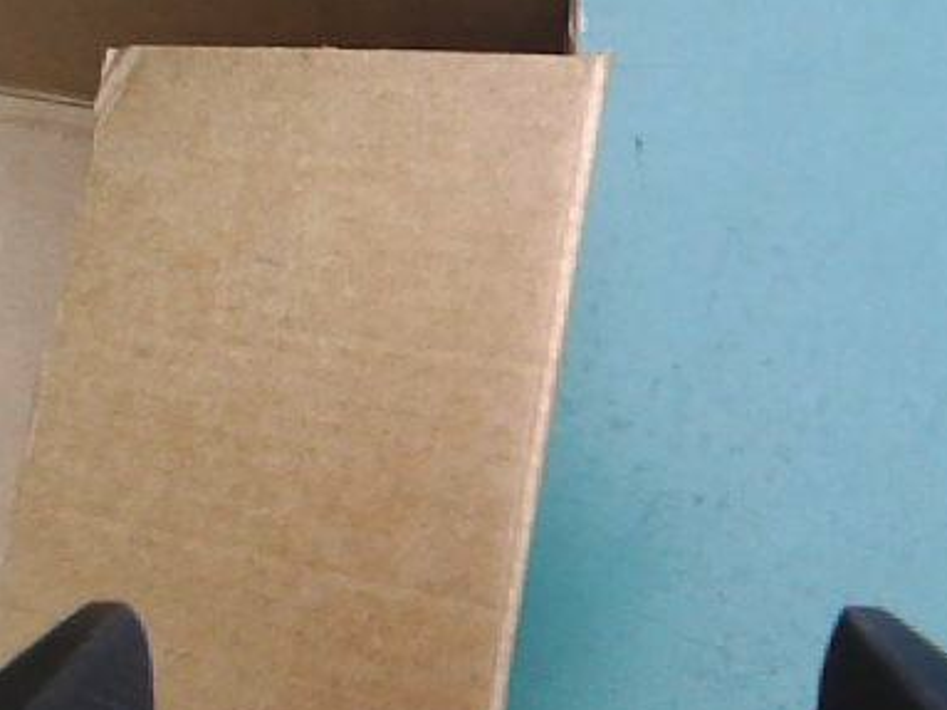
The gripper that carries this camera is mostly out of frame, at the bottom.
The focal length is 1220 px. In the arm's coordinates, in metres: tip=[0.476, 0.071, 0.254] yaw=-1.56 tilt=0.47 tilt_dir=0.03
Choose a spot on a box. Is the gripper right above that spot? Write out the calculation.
Box: pixel (203, 280)
Going straight down, the gripper lands at: (475, 626)
Offset right in the image ≈ -0.048 m
Offset up in the image ≈ 0.056 m
Image right, in the arm's axes = (cos(yaw), sin(yaw)) = (cos(-1.56), sin(-1.56)) = (0.011, -1.000)
Image up, in the arm's axes = (-sin(yaw), cos(yaw)) = (1.000, 0.011)
Move = offset right * image right + offset up * image up = -0.048 * (0.011, -1.000) + 0.056 * (1.000, 0.011) = (0.055, 0.049) m
Goal = tip + move = (0.476, 0.071) + (0.055, 0.049) = (0.531, 0.120) m
Length of the move = sqrt(0.055^2 + 0.049^2) = 0.074 m
Lined up (within 0.02 m)? 0.074 >= 0.02, so no
